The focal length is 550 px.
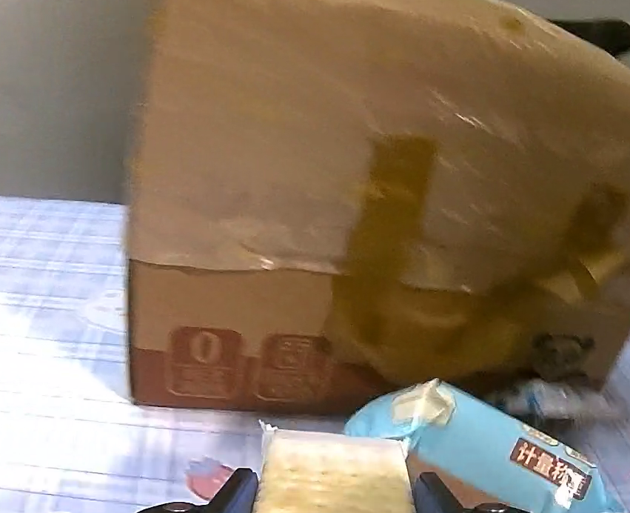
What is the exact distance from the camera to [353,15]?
7.87 inches

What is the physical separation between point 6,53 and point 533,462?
1160 mm

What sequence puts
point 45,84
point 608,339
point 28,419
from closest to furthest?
point 28,419, point 608,339, point 45,84

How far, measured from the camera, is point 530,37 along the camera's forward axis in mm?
205

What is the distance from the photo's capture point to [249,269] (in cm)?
24.5

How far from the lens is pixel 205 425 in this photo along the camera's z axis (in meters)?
0.268

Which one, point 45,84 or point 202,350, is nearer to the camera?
point 202,350

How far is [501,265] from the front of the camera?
25.4cm

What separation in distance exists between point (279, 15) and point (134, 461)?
0.667 feet

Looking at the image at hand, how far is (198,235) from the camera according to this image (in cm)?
23.6

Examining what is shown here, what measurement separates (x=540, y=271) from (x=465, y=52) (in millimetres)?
116

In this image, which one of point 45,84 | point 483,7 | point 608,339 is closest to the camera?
point 483,7

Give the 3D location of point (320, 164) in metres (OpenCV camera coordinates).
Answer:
(0.002, -0.038, 0.226)

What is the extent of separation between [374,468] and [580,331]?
0.210m

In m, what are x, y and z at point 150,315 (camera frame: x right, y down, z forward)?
(-0.078, 0.026, 0.252)

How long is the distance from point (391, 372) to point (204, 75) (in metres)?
0.170

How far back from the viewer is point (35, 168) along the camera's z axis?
112.2cm

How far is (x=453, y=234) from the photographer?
0.243 meters

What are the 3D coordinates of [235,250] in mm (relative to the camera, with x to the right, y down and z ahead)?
(-35, -3, 241)

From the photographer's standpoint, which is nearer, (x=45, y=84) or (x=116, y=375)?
(x=116, y=375)

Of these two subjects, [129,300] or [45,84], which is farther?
[45,84]

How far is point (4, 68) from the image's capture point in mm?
959

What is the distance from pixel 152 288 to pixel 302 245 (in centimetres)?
7.1
